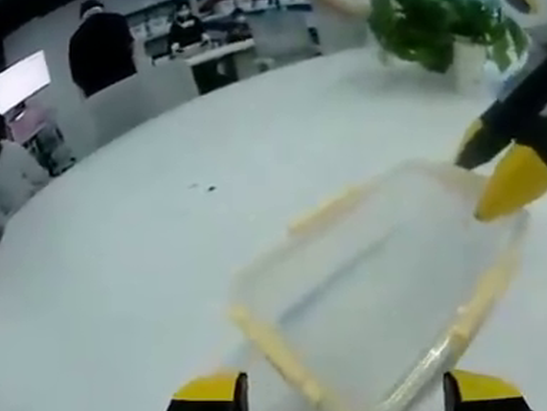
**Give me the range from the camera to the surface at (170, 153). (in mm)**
Looks like 552 millimeters.

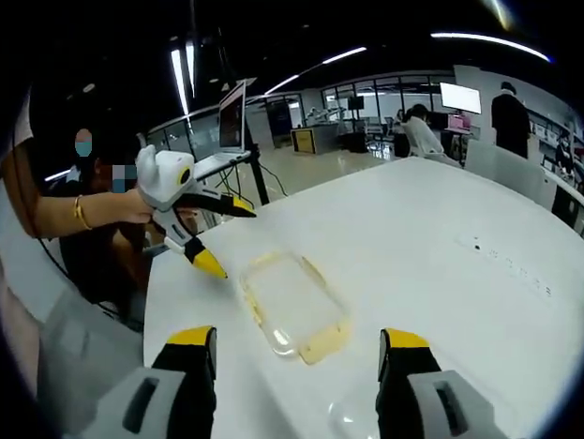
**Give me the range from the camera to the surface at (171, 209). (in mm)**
Looks like 247 millimeters.

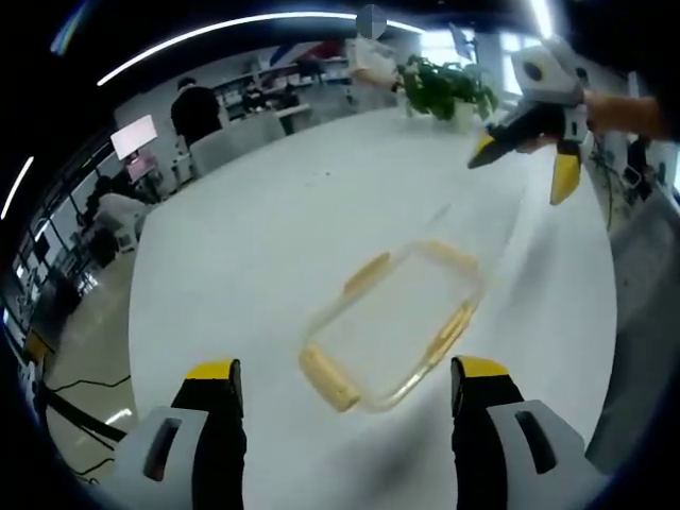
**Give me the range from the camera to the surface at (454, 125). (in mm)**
Looks like 643 millimeters.

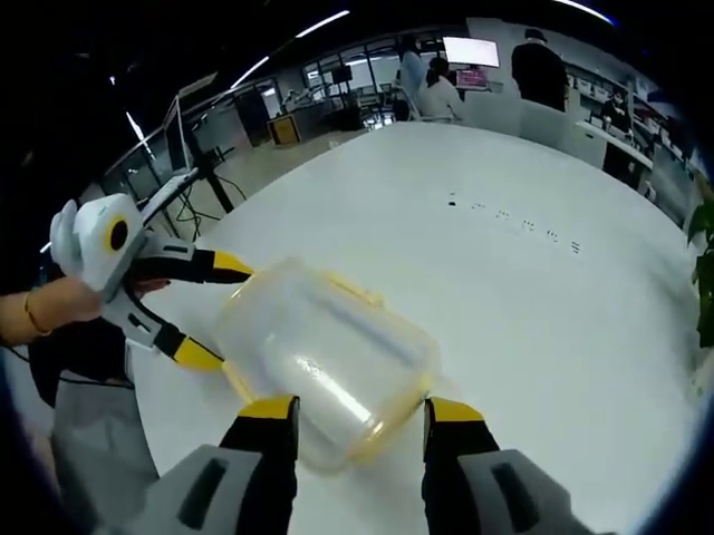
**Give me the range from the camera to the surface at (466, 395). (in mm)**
Looks like 168 millimeters.

